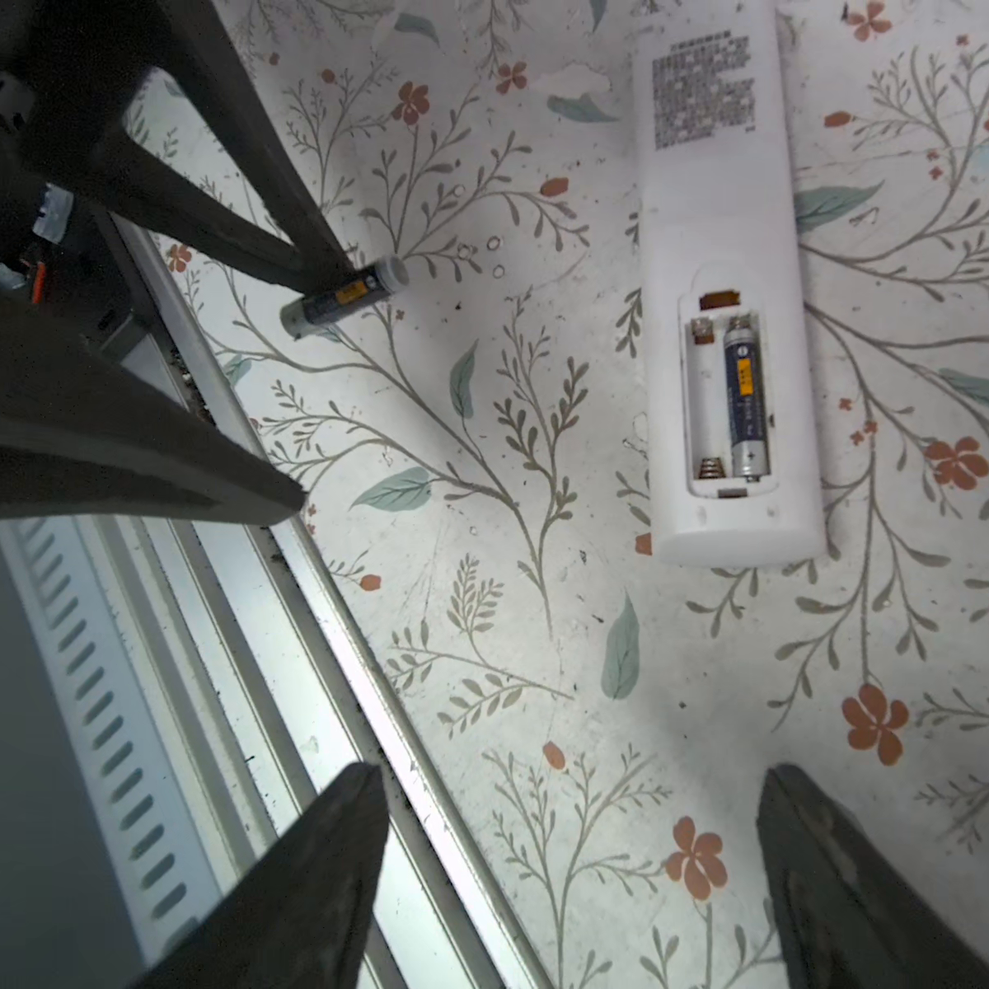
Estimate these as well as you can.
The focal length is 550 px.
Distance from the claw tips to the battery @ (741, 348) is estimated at 0.122 m.
